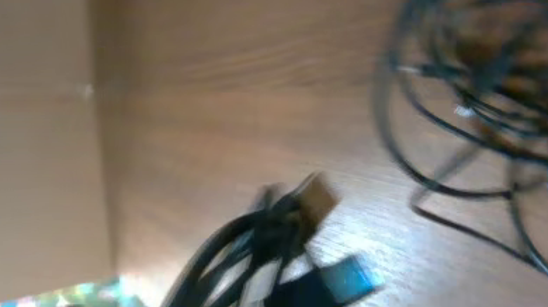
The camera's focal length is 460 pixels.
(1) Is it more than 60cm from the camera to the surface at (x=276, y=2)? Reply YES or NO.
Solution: NO
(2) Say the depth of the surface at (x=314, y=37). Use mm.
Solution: 349mm or so.
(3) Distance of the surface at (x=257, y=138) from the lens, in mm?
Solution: Its depth is about 427mm.
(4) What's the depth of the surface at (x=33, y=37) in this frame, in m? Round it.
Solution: It's about 0.81m away.
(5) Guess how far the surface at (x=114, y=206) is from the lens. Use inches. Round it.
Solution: Somewhere near 35in.
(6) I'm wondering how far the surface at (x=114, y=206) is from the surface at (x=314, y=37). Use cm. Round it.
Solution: Approximately 67cm.
